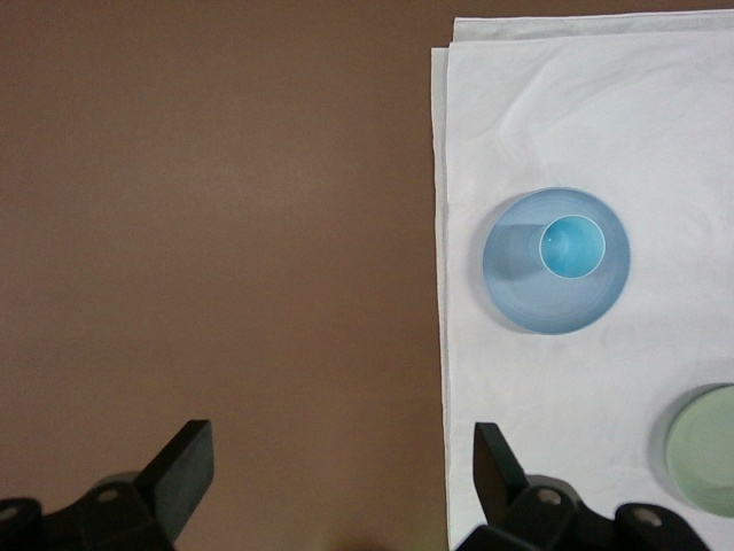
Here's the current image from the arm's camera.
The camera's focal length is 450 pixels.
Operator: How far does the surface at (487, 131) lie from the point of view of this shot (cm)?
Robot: I'd estimate 58.6 cm.
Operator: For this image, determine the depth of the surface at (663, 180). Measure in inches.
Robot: I'd say 22.8 in.
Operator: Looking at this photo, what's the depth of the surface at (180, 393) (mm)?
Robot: 640 mm from the camera.
